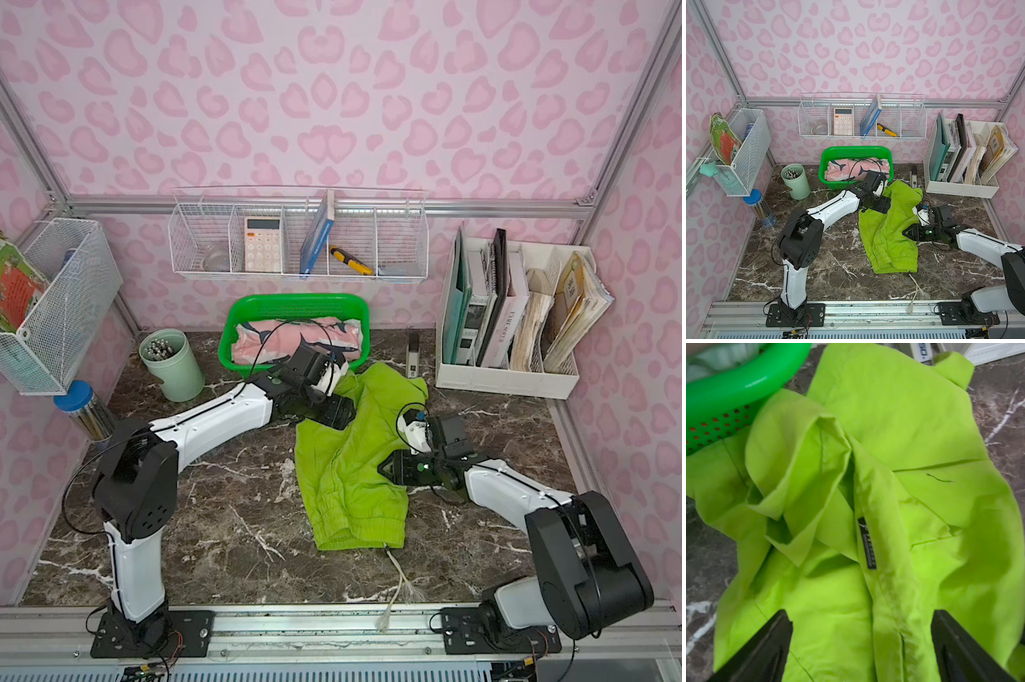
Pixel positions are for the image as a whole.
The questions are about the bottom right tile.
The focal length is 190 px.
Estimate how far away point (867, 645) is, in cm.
15.8
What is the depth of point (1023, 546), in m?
0.172
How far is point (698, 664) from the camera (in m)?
0.152
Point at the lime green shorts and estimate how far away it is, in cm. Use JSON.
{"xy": [920, 431], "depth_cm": 17.5}
